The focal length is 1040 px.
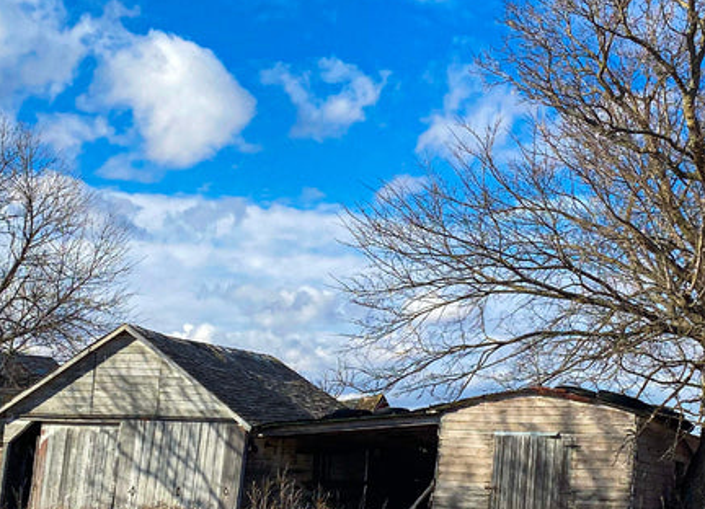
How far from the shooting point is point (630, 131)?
15.0 metres

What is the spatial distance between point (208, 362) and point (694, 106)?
11131 millimetres

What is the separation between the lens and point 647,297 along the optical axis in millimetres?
15013

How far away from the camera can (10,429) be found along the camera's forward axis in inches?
862

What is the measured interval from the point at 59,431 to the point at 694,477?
12.5m

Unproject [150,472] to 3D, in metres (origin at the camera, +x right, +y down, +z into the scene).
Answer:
(-3.88, 4.22, 20.05)

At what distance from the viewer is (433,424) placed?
56.8 ft

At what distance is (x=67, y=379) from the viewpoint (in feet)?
70.6

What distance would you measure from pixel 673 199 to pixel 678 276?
1.22 meters

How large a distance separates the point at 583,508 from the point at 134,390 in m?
9.21

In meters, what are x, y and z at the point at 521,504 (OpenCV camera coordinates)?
(2.72, 4.03, 16.54)

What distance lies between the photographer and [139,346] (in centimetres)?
2079

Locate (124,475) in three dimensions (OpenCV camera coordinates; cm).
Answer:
(-445, 435, 2037)

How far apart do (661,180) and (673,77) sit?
1691mm

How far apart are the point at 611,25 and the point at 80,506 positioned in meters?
13.5

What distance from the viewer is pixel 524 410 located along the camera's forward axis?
665 inches

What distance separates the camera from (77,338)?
31558 mm

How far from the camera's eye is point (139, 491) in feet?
65.9
